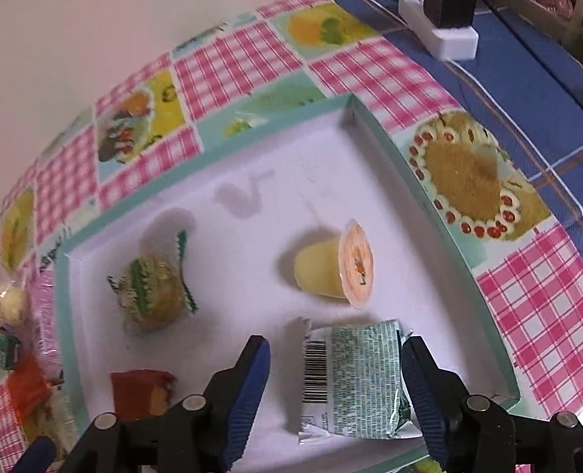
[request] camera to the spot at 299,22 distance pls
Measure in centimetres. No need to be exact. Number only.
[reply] 31
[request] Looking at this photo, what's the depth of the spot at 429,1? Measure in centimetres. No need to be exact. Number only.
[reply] 22
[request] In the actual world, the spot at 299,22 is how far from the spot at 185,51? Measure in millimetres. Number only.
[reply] 143
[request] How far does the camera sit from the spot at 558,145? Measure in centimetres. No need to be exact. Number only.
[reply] 19
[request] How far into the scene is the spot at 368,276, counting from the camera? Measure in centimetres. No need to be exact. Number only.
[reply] 17
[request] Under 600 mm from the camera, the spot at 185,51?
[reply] yes
